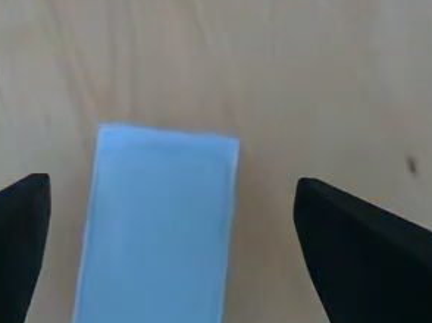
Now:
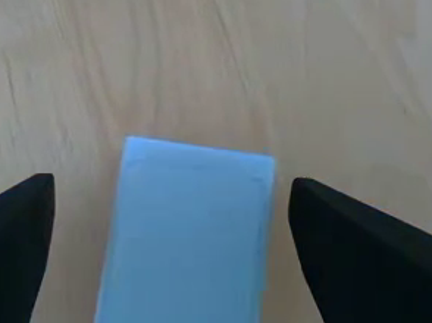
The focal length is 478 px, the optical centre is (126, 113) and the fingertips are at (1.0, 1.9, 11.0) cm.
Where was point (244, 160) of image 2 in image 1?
[211, 143]
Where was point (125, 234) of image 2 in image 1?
[102, 221]
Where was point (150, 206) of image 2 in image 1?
[123, 190]
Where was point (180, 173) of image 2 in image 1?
[150, 158]
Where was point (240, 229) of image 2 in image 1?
[206, 209]
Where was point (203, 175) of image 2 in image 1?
[171, 160]
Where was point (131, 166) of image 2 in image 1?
[105, 154]
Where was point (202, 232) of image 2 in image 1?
[171, 213]
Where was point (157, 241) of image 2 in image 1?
[131, 222]
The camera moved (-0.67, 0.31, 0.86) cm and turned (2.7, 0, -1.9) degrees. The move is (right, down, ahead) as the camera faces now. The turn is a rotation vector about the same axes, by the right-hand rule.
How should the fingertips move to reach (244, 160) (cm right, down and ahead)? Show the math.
Match in image 1: (211, 143)
Lens distortion: small
Corrected for the turn = (211, 143) rotated by (-2.7, 0, 1.9) degrees = (210, 169)
Shift in x = 210 - 244 = -34 px
Pixels from centre = 210 - 126 = 84 px
Depth = (focal length × move right - pixels from centre × move ahead) / shift = (478 × (-0.67) - 84 × 0.86) / (-34) = (-320.26 - 72.24) / (-34) = -392.5 / (-34) = 11.5 cm
Right of the camera = (x - centre x) × depth / focal length = (244 - 126) × 11.5 / 478 = 2.8 cm
Down from the camera = (y - centre y) × depth / focal length = (160 - 113) × 11.5 / 478 = 1.1 cm
Offset = (right, down, depth) - fingertips = (2.8, 1.1, 11.5) - (1.0, 1.9, 11.0) = (1.8, -0.8, 0.5) cm
If I closed now, would that point be between the fingertips? maybe
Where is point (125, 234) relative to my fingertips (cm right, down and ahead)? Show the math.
Match in image 1: (102, 221)
Lens distortion: small
Corrected for the turn = (102, 221) rotated by (-2.7, 0, 1.9) degrees = (98, 244)
Shift in x = 98 - 125 = -27 px
Pixels from centre = 98 - 126 = -28 px
Depth = (focal length × move right - pixels from centre × move ahead) / shift = (478 × (-0.67) - (-28) × 0.86) / (-27) = (-320.26 - (-24.08)) / (-27) = -296.18 / (-27) = 11.0 cm
Right of the camera = (x - centre x) × depth / focal length = (125 - 126) × 11.0 / 478 = 0.0 cm
Down from the camera = (y - centre y) × depth / focal length = (234 - 113) × 11.0 / 478 = 2.8 cm
Offset = (right, down, depth) - fingertips = (0.0, 2.8, 11.0) - (1.0, 1.9, 11.0) = (-1.0, 0.9, 0.0) cm
If I closed now, would that point be between the fingertips? yes
